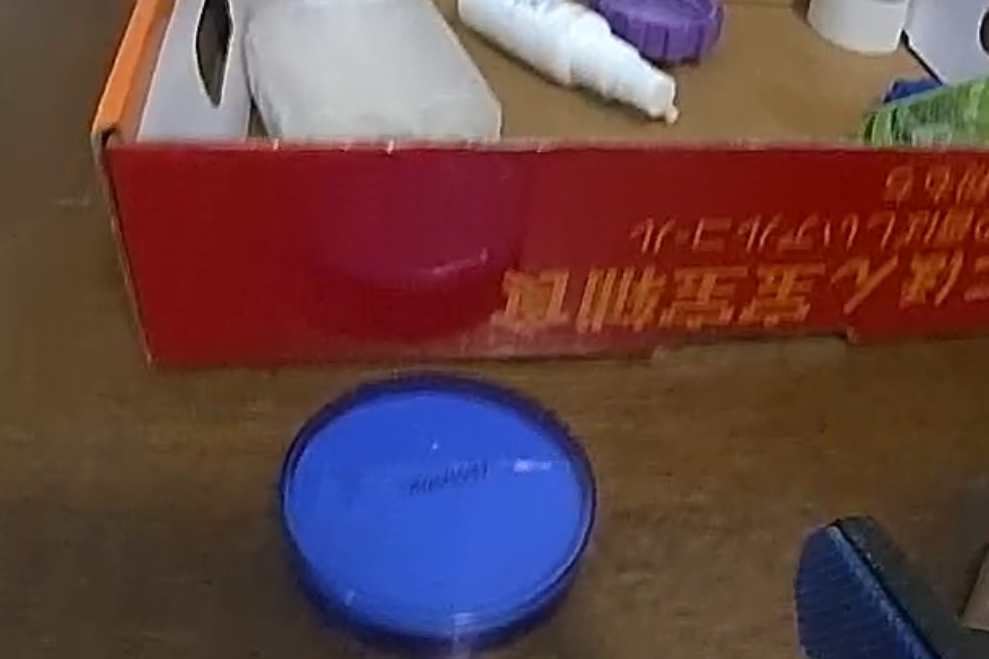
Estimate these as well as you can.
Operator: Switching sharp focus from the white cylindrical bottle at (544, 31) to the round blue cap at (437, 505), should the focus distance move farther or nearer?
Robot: Nearer
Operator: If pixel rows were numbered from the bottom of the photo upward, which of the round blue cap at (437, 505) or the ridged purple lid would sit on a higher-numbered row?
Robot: The ridged purple lid
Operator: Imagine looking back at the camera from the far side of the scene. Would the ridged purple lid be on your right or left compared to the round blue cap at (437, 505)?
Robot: Left
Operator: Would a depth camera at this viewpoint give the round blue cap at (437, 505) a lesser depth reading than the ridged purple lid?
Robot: Yes
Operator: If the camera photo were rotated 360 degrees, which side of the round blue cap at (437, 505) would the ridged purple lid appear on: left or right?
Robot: Right
